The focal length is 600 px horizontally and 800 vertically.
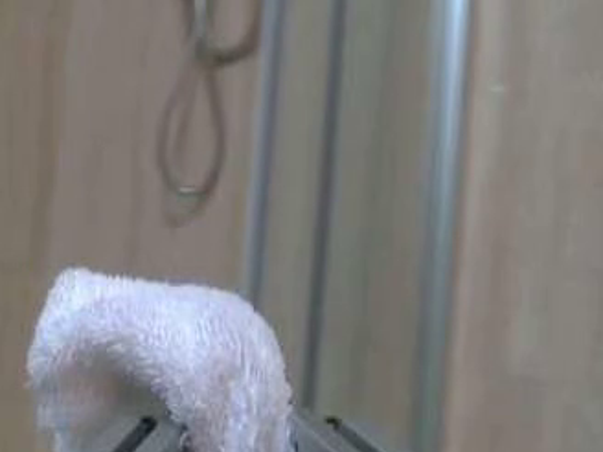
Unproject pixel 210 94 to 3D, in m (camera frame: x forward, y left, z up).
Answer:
(1.034, 0.162, 0.173)

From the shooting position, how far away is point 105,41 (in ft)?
3.78

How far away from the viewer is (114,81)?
3.717 ft

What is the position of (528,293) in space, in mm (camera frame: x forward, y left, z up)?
(812, -282, -64)

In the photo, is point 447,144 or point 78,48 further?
point 78,48

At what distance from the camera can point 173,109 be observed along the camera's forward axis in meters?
1.06

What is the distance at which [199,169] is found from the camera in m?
1.03

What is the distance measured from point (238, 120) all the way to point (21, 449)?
27.90 inches

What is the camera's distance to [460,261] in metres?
0.85

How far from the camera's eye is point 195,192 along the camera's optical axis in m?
1.03

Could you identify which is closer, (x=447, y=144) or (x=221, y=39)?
(x=447, y=144)

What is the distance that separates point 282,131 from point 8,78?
2.812 feet

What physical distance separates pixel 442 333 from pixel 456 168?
6.73 inches

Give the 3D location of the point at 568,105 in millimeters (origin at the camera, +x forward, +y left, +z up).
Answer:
(814, -333, 115)

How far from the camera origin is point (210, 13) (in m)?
1.05

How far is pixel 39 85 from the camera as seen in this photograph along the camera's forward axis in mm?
1208

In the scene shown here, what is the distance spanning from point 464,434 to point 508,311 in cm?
13.3

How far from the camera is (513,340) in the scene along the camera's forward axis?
0.81 metres

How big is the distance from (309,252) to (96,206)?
68.2 cm

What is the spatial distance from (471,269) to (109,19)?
0.77 metres
